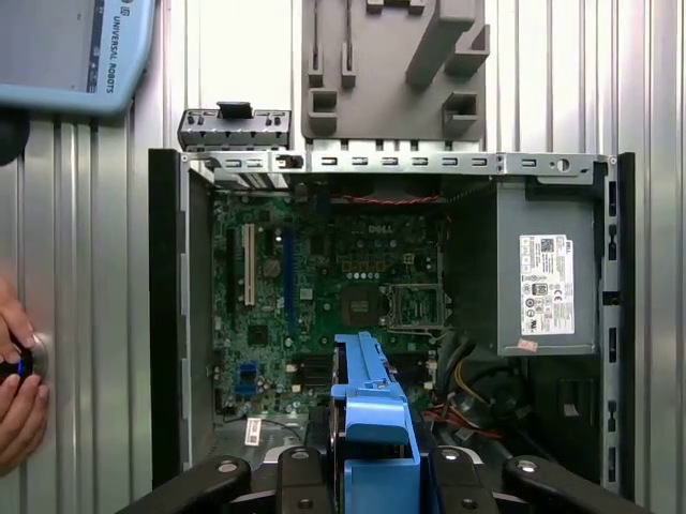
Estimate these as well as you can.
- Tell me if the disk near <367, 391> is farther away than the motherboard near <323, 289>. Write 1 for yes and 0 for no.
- 0
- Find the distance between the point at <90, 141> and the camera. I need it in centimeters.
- Around 46.5 cm
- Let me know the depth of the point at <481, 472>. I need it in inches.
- Around 4.1 in
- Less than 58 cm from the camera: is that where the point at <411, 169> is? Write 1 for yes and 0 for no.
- 1
